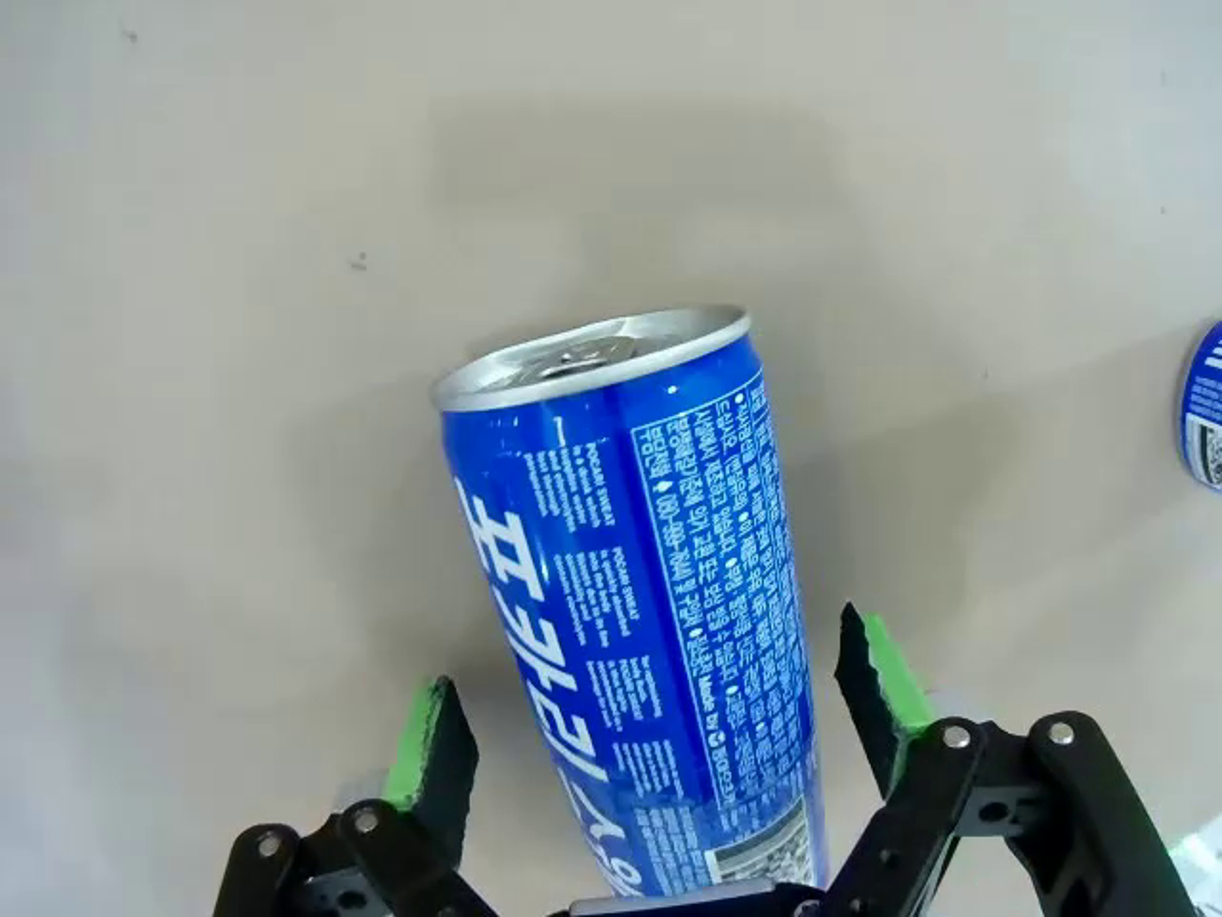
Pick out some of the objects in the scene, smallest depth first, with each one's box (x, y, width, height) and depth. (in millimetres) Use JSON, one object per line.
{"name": "blue can", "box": [433, 306, 394, 590], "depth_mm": 87}
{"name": "blue can", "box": [1180, 323, 42, 166], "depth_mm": 135}

